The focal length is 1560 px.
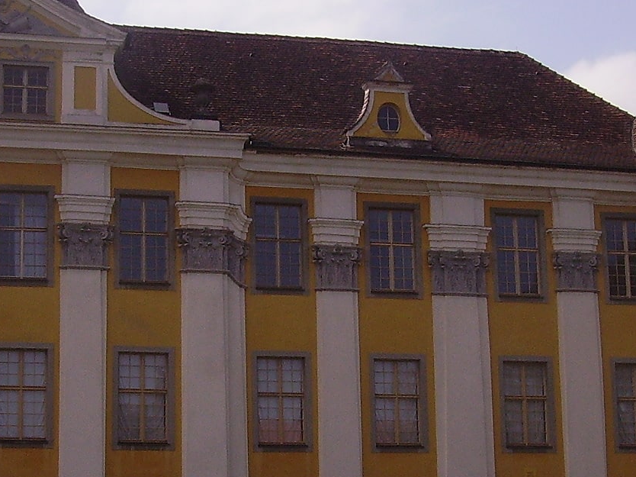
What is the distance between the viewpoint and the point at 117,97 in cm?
3662

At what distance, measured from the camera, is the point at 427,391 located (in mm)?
38009

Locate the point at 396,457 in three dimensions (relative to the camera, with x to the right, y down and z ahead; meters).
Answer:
(1.87, 5.26, 37.40)

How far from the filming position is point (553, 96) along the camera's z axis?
4330cm

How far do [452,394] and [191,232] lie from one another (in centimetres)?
754

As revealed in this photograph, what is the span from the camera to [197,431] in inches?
1385

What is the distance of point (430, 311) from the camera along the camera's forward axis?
38.4 meters

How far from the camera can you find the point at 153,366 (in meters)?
35.8

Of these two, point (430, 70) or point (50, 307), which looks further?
point (430, 70)

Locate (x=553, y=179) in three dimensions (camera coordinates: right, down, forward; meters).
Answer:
(5.95, -1.48, 39.77)

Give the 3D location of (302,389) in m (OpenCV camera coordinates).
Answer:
(-0.38, 3.63, 37.28)

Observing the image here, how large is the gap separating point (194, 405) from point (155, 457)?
1.48 meters

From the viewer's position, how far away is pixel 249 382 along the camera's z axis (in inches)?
1451

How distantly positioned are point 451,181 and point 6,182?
1099cm

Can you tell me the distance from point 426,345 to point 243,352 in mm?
4666

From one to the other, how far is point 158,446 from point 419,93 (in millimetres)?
12649

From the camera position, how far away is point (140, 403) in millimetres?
35450

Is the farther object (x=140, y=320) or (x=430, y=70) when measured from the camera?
(x=430, y=70)

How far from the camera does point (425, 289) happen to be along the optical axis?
126ft

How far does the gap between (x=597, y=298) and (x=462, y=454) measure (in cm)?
547
